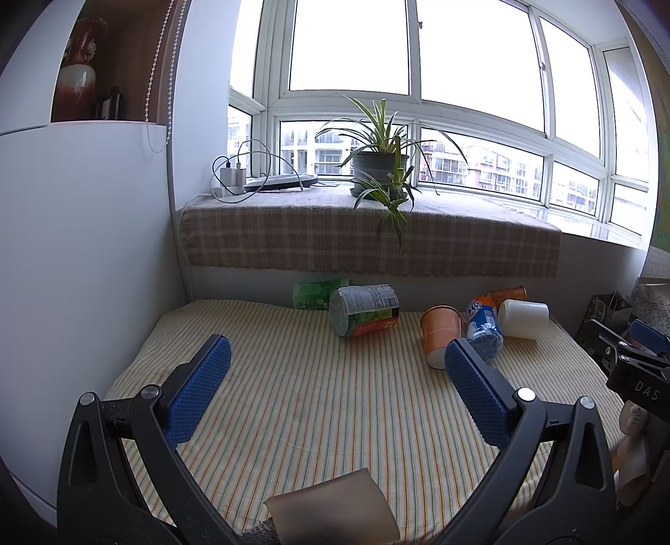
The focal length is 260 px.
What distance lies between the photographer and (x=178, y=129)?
45.0 cm

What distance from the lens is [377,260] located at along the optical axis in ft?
1.697

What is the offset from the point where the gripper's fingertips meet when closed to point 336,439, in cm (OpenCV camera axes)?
(0.1, 16.2, 11.5)

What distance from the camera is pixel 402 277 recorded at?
529 millimetres

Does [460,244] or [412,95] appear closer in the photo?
[460,244]

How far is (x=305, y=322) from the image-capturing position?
46.7 cm

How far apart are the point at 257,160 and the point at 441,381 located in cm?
115.4

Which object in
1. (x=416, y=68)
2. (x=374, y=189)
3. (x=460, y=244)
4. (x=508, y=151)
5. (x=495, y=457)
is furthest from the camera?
(x=508, y=151)

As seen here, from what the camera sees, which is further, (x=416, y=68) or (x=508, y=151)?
(x=508, y=151)

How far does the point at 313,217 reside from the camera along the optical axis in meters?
0.490

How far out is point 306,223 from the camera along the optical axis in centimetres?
49.5

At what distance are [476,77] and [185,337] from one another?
5.426ft

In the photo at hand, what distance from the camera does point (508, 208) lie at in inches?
25.86

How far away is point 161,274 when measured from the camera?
1.537ft

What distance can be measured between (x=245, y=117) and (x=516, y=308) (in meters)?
1.177

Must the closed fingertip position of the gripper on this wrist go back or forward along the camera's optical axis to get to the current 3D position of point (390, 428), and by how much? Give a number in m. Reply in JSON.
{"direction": "forward", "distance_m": 0.129}

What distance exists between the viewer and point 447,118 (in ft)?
3.417

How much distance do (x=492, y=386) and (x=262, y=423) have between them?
279mm

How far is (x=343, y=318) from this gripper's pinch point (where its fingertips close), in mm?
273

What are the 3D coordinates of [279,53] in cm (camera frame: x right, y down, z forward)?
(-27.2, -103.1, 91.8)

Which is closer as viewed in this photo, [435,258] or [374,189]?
[374,189]

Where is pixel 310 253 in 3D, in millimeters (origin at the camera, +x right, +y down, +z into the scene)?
(-49, -26, 517)

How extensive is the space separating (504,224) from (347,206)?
1.152 ft

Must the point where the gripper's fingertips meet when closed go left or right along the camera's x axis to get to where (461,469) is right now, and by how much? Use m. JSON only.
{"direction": "right", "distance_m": 0.140}

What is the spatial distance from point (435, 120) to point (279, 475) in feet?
4.506

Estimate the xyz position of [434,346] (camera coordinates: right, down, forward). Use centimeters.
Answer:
(14.3, 11.5, 33.8)

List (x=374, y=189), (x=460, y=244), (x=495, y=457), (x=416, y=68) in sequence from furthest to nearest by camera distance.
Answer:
(x=416, y=68) → (x=460, y=244) → (x=374, y=189) → (x=495, y=457)
